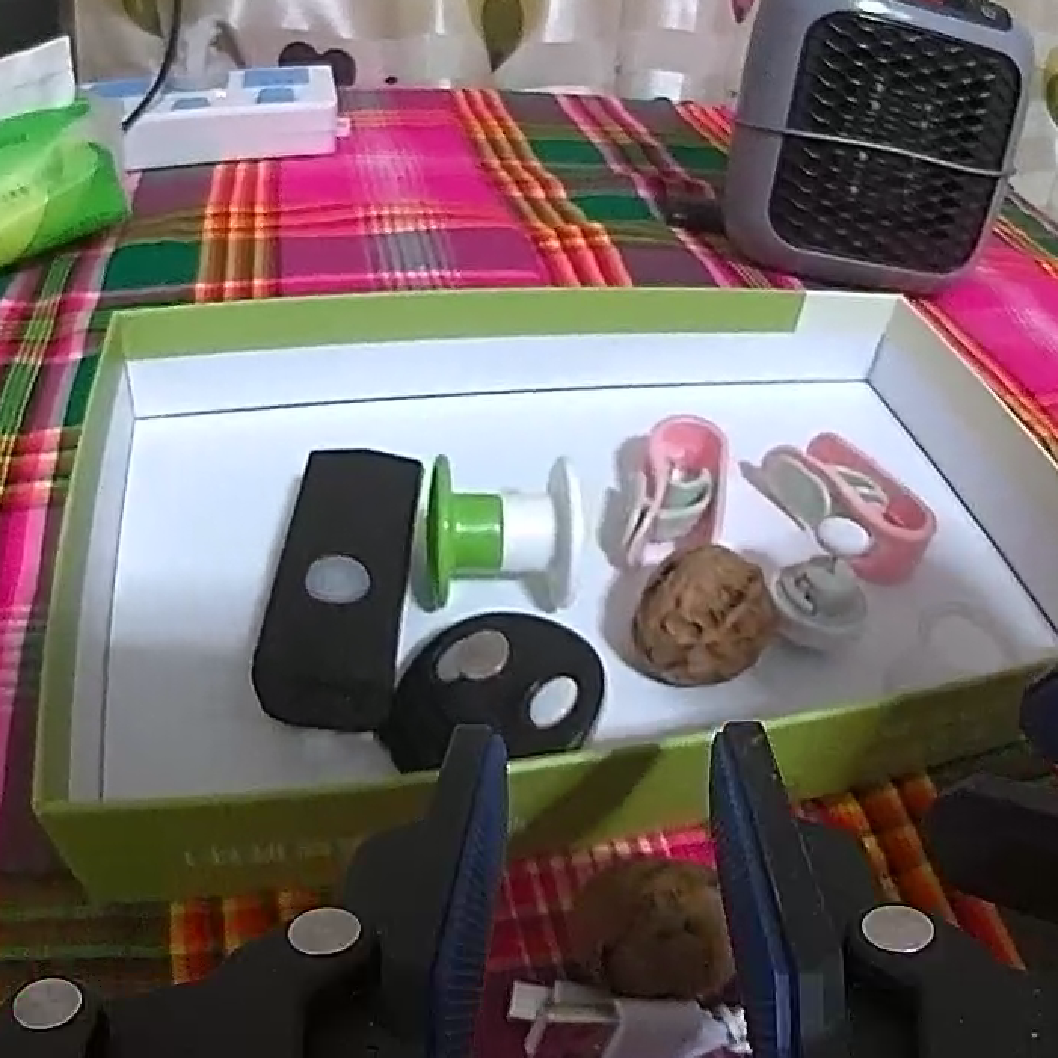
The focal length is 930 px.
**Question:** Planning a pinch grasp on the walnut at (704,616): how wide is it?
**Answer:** 3.1 cm

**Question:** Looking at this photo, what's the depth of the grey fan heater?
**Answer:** 31.8 cm

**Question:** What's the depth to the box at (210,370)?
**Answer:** 23.4 cm

